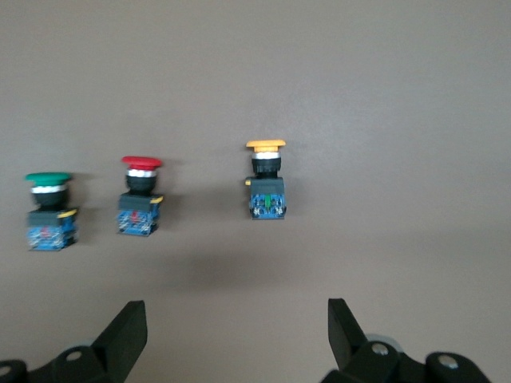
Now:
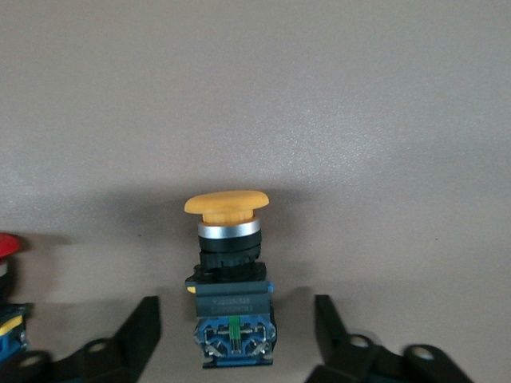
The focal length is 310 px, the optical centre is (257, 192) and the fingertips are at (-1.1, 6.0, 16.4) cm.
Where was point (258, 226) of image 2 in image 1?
[280, 154]
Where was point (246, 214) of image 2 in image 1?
[275, 148]
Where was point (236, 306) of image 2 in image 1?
[269, 190]
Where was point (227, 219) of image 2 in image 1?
[266, 149]
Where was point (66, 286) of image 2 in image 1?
[180, 186]
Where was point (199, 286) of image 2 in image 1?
[252, 180]
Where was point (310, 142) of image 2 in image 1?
[307, 118]
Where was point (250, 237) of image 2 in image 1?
[276, 159]
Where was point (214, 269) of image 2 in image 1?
[259, 173]
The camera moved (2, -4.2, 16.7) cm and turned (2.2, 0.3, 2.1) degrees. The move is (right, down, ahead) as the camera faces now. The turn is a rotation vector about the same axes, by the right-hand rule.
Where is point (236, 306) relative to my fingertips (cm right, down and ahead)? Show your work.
Same point in image 1: (269, 190)
Lens distortion: small
Corrected for the turn = (269, 190) rotated by (-2.2, -0.3, -2.1) degrees = (268, 201)
Parallax in y = 201 − 306 = -105 px
Pixels from centre = 201 − 192 = 9 px
Depth = (focal length × move down − pixels from centre × move ahead) / parallax = (310 × (-4.2) − 9 × 16.7) / (-105) = (-1302 − 150.3) / (-105) = -1452.3 / (-105) = 13.8 cm
Right of the camera = (x − centre x) × depth / focal length = (236 − 257) × 13.8 / 310 = -0.9 cm
Down from the camera = (y − centre y) × depth / focal length = (306 − 192) × 13.8 / 310 = 5.1 cm
Offset = (right, down, depth) − fingertips = (-0.9, 5.1, 13.8) − (-1.1, 6.0, 16.4) = (0.2, -0.9, -2.6) cm
Between the fingers? maybe
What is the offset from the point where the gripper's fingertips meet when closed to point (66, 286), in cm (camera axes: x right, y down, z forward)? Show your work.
Same point in image 1: (180, 186)
Lens distortion: small
Corrected for the turn = (180, 186) rotated by (-2.2, -0.3, -2.1) degrees = (178, 201)
Parallax in x = 178 − 66 = 112 px
Pixels from centre = 178 − 257 = -79 px
Depth = (focal length × move right − pixels from centre × move ahead) / parallax = (310 × 2 − (-79) × 16.7) / 112 = (620 − (-1319.3)) / 112 = 1939.3 / 112 = 17.3 cm
Right of the camera ≈ -10.8 cm
Down from the camera ≈ 5.3 cm
Offset = (right, down, depth) − fingertips = (-10.8, 5.3, 17.3) − (-1.1, 6.0, 16.4) = (-9.7, -0.7, 0.9) cm
Between the fingers? no
